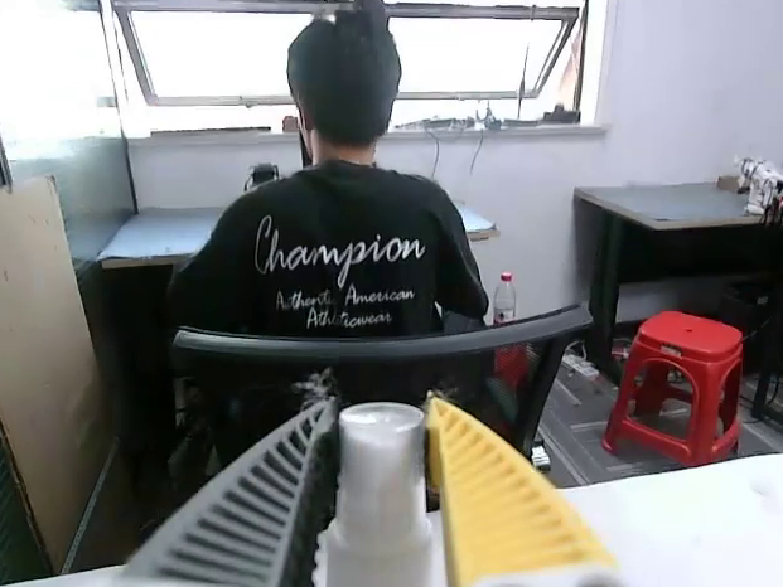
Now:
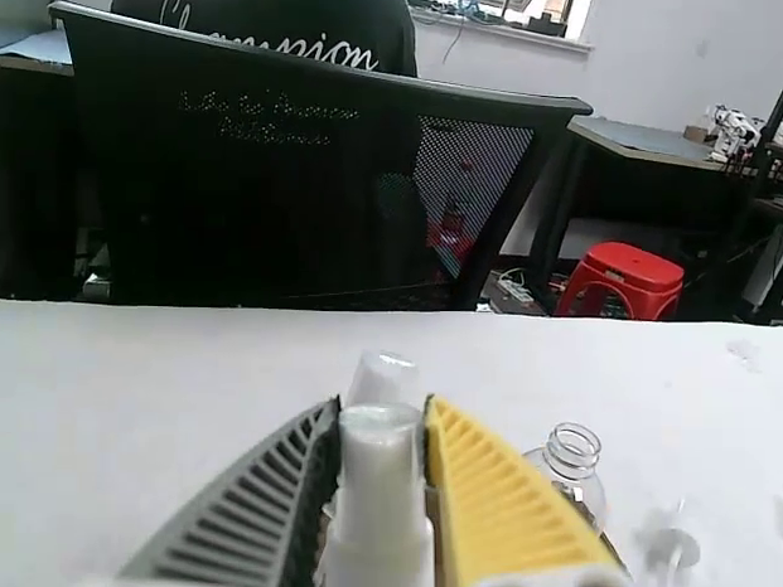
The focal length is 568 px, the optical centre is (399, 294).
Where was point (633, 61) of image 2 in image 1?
[651, 130]
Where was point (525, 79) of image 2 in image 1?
[549, 167]
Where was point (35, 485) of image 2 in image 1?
out of view
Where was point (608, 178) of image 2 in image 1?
[648, 242]
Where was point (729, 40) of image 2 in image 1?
[742, 92]
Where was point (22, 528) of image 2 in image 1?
out of view
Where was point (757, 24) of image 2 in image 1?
[766, 72]
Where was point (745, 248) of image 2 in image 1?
out of view
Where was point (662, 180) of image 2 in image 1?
[704, 235]
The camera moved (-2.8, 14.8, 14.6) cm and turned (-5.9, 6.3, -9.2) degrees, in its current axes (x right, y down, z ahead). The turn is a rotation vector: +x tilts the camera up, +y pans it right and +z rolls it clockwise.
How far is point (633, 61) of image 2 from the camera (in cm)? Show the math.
Match in image 1: (651, 130)
Lens distortion: small
Without the rotation = (651, 130) rotated by (5.9, -6.3, 9.2) degrees = (613, 111)
Disparity in y = 111 - 61 = 50 px
Pixels from centre = 111 - 294 = -183 px
Depth = (focal length · move down - pixels from centre · move ahead) / disparity = (568 · 14.8 - (-183) · 14.6) / 50 = (8406.4 - (-2671.8)) / 50 = 11078.2 / 50 = 221.6 cm
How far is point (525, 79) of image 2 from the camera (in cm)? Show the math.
Match in image 1: (549, 167)
Lens distortion: small
Without the rotation = (549, 167) rotated by (5.9, -6.3, 9.2) degrees = (510, 129)
Disparity in y = 129 - 79 = 50 px
Pixels from centre = 129 - 294 = -165 px
Depth = (focal length · move down - pixels from centre · move ahead) / disparity = (568 · 14.8 - (-165) · 14.6) / 50 = (8406.4 - (-2409)) / 50 = 10815.4 / 50 = 216.3 cm
